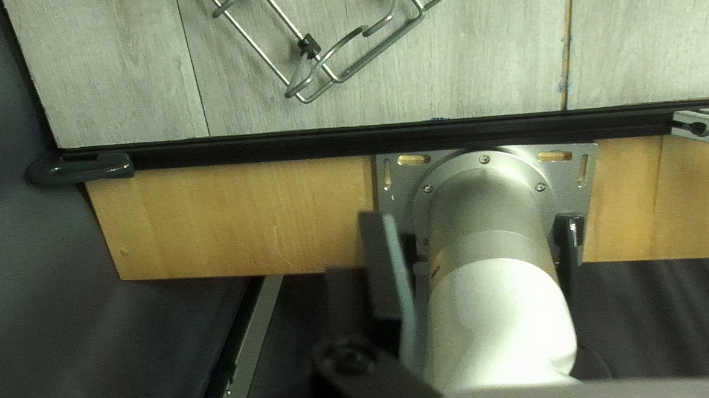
Operator: How far is the surface at (106, 306) from the surface at (387, 347)? Answer in a sentence.
Robot: That's roughly 615 millimeters.
Operator: Give me the range from the camera to the surface at (205, 309). Answer in a sentence.
Robot: That's 848 millimeters.
Operator: Tell me the distance between the surface at (261, 74) and the surface at (205, 309). Tell me briefly.
Robot: Close to 396 millimeters.
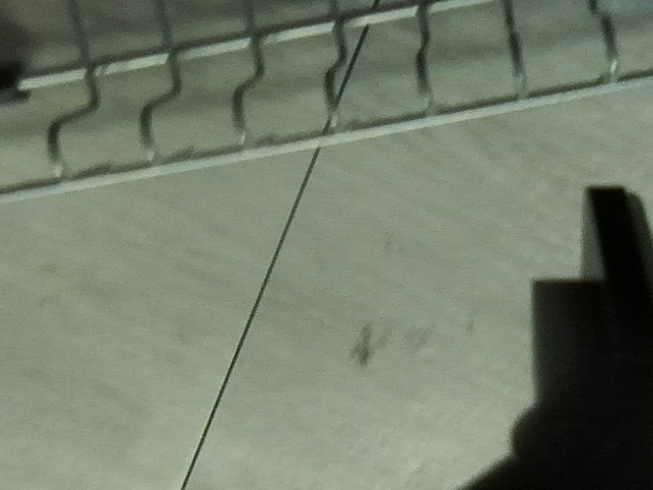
Operator: How far is the surface at (301, 410) from the surface at (87, 160)? Answer in a sentence.
Robot: That's roughly 110 millimeters.
Operator: Give me the range from the camera to the surface at (96, 416). Answer in a sentence.
Robot: That's 399 millimeters.
Operator: Tell me the distance between the surface at (292, 98) and the surface at (96, 416). Tell me briefly.
Robot: Close to 132 millimeters.
